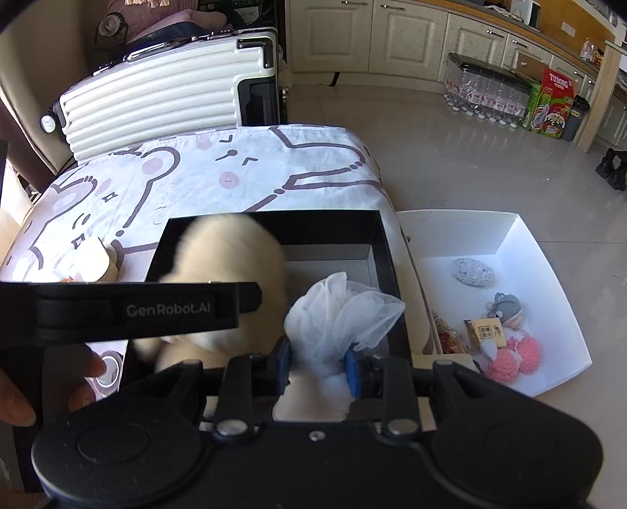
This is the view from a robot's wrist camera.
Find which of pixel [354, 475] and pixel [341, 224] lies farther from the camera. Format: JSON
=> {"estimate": "pixel [341, 224]"}
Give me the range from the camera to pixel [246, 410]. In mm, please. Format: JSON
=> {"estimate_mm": 63}
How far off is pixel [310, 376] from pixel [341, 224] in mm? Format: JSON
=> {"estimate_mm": 145}
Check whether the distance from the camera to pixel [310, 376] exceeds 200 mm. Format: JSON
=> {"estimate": false}
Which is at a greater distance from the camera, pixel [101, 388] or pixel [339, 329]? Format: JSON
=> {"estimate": "pixel [101, 388]"}
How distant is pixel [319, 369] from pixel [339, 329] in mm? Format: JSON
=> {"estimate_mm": 20}
